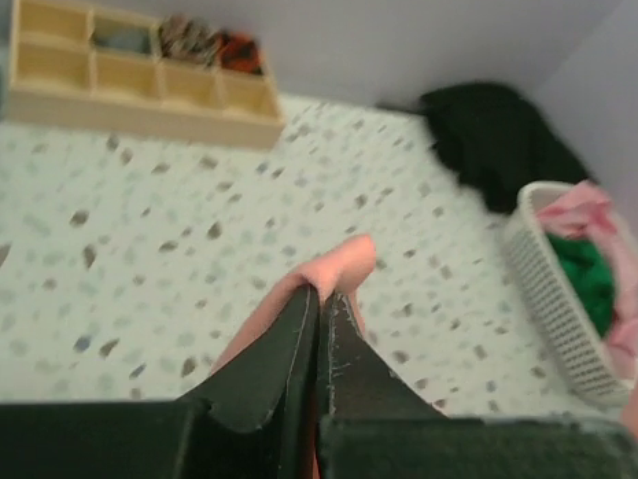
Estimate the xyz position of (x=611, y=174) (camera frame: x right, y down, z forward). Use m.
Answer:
(0.508, -0.111, 0.891)

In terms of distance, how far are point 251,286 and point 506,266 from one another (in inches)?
16.65

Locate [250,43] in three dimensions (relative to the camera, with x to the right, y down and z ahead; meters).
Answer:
(-0.096, -0.276, 0.744)

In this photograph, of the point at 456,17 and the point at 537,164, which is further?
the point at 537,164

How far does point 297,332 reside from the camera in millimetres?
108

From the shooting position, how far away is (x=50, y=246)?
52.6 centimetres

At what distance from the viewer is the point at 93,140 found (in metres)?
0.614

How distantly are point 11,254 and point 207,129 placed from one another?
0.855 feet

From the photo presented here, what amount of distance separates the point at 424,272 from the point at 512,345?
15.7 centimetres

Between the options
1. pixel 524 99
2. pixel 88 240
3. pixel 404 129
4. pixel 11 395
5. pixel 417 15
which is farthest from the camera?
pixel 524 99

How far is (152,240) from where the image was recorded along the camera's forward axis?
1.891ft

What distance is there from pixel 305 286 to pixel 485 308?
648mm

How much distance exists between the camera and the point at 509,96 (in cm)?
96.9

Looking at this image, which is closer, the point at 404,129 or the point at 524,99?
the point at 404,129

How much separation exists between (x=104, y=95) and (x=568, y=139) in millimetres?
790

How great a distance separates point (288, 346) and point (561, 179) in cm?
91.6

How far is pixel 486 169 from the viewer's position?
852 mm

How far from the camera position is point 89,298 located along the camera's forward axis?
20.25 inches

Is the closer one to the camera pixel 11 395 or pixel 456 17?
pixel 11 395

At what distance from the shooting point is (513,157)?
884mm

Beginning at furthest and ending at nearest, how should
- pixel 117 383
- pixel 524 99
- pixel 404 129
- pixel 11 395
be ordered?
1. pixel 524 99
2. pixel 404 129
3. pixel 117 383
4. pixel 11 395

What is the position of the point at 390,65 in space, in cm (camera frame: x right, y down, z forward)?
(11.8, -28.9, 86.7)

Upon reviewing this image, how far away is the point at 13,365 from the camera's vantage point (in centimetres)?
45.8
